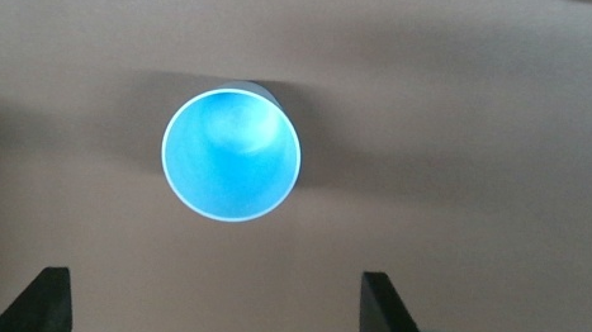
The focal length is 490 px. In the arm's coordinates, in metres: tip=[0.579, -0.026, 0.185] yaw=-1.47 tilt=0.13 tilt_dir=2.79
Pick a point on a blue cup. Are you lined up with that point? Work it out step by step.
Blue cup: pixel (231, 145)
Going straight down, the gripper lands at: (248, 143)
Error right in the picture ≈ -0.012 m
Error up in the picture ≈ -0.002 m
Picture right, in the arm's axes = (cos(yaw), sin(yaw)) = (cos(-1.47), sin(-1.47)) = (0.101, -0.995)
Picture up, in the arm's axes = (-sin(yaw), cos(yaw)) = (0.995, 0.101)
Move = error right × picture right + error up × picture up = -0.012 × (0.101, -0.995) + (-0.002) × (0.995, 0.101) = (-0.003, 0.012) m
Goal = tip + move = (0.579, -0.026) + (-0.003, 0.012) = (0.576, -0.014) m
Length of the move = √((-0.003)² + 0.012²) = 0.012 m
Lined up (within 0.02 m)? 0.012 < 0.02, so yes
